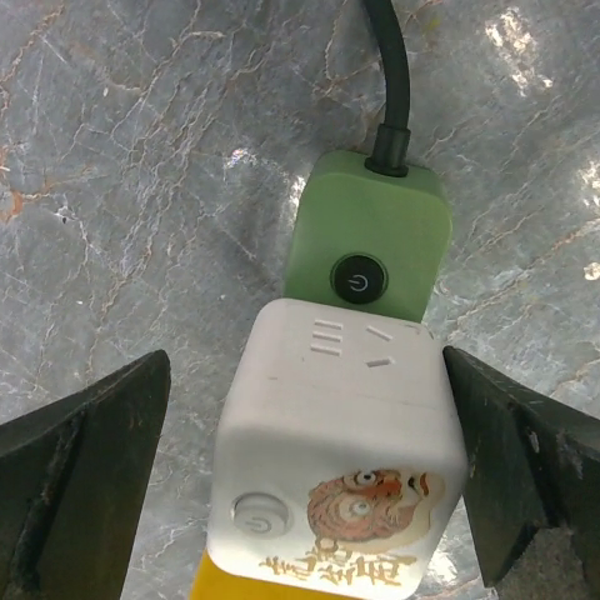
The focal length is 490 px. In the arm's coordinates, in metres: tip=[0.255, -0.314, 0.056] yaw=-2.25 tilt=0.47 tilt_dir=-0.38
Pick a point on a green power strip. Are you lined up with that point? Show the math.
Green power strip: at (370, 240)
Spot straight below the gripper: (304, 363)
Error right in the image: about 0.019 m
Error up in the image: about 0.036 m
Image right, in the arm's axes = (cos(yaw), sin(yaw)) = (cos(-2.25), sin(-2.25)) = (-0.628, -0.778)
Image up, in the arm's axes = (-sin(yaw), cos(yaw)) = (0.778, -0.628)
Move = error right * image right + error up * image up = 0.019 * (-0.628, -0.778) + 0.036 * (0.778, -0.628) = (0.016, -0.037) m
Target = tip + move = (0.255, -0.314) + (0.016, -0.037) = (0.271, -0.351) m
Length of the move = sqrt(0.016^2 + (-0.037)^2) = 0.040 m
Lined up (within 0.02 m)? 0.040 >= 0.02, so no
